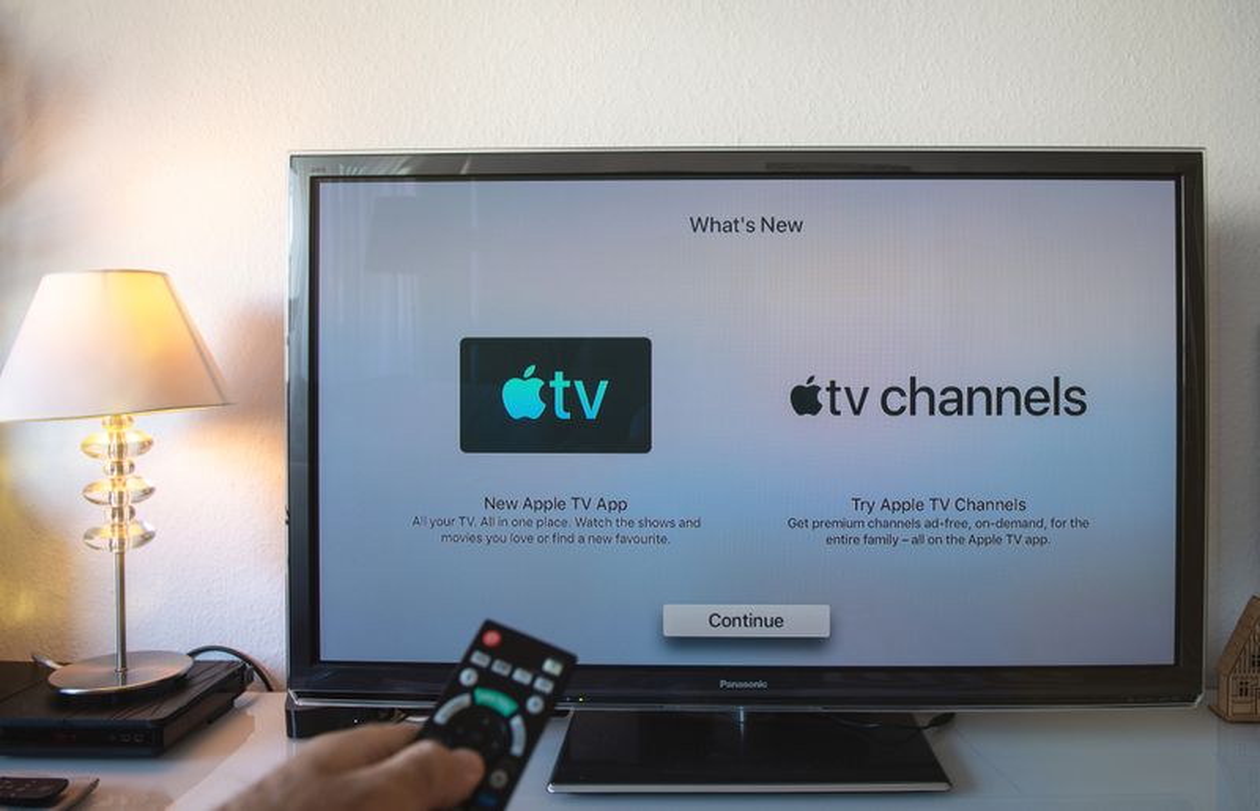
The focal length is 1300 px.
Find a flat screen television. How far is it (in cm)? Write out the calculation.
Pixel: (755, 427)
Edges: (289, 414), (1202, 433)
Apparent size = sqrt((1202 - 289)^2 + (433 - 414)^2) = 913 px
Actual size ≈ 101.9 cm
Distance = focal length * actual size / apparent size = 1300 * 101.9 / 913 = 145.1 cm
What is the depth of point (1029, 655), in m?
1.442
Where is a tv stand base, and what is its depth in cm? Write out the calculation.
Pixel: (745, 753)
Edges: (559, 753), (934, 756)
Apparent size = sqrt((934 - 559)^2 + (756 - 753)^2) = 375 px
Actual size ≈ 41.1 cm
Distance = focal length * actual size / apparent size = 1300 * 41.1 / 375 = 142.5 cm
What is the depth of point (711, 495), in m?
1.449
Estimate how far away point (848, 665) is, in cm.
144.3
